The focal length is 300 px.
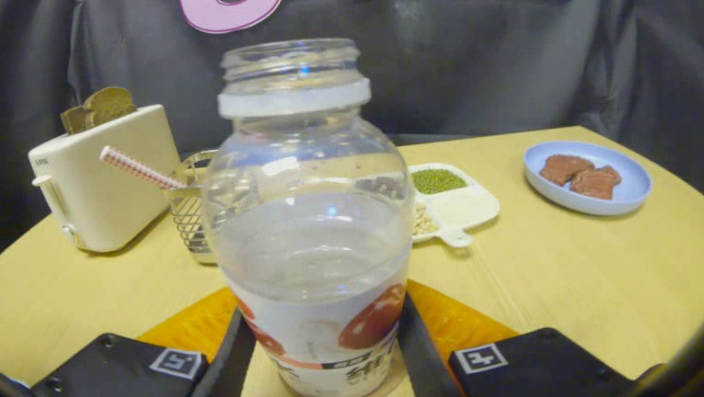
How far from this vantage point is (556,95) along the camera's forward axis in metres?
0.553

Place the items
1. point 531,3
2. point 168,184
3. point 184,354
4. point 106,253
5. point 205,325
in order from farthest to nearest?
point 531,3, point 106,253, point 168,184, point 205,325, point 184,354

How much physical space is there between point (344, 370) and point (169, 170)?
424 mm

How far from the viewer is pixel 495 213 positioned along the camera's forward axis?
29.1 cm

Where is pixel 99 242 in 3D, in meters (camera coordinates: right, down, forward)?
(-0.301, 0.073, 0.266)

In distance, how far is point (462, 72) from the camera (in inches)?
22.06

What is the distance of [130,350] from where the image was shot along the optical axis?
6.4cm

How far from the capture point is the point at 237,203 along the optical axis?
81 millimetres

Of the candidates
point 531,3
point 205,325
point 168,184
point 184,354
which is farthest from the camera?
point 531,3

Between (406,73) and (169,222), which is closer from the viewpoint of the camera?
(169,222)

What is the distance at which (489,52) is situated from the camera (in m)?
0.531

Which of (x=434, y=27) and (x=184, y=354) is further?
(x=434, y=27)

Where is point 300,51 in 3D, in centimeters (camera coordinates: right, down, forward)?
(-1.4, -4.7, 7.4)

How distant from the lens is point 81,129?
26.9 cm

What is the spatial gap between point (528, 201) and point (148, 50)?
85.0 centimetres

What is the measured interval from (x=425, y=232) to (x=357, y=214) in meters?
0.212

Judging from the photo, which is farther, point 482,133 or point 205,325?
point 482,133

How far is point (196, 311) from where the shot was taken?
10.7 centimetres

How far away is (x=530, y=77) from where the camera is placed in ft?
1.793

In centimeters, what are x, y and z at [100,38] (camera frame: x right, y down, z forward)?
(-68.1, -47.5, 47.8)

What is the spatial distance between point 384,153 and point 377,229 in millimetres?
27

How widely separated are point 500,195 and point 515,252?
0.117m

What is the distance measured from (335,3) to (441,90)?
30.8 cm
